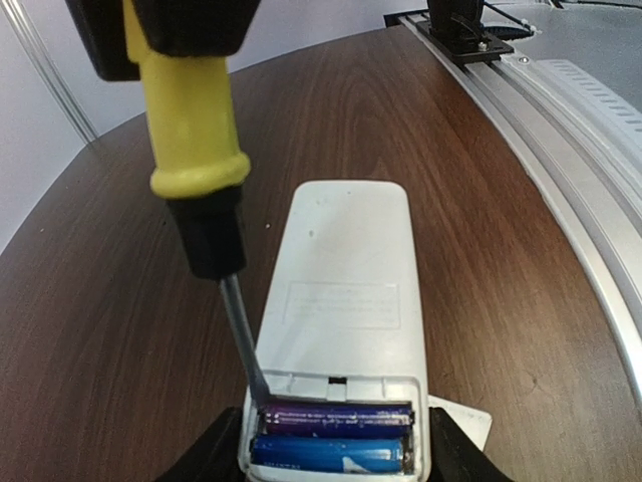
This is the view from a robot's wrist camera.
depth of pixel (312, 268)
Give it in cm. It's 12.3 centimeters away.
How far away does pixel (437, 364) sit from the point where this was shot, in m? 0.116 meters, roughly.
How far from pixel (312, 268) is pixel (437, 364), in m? It comes to 0.059 meters.
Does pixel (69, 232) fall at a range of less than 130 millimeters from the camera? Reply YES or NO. NO
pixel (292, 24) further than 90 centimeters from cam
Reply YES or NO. NO
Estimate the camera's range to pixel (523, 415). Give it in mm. Around 93 millimeters.
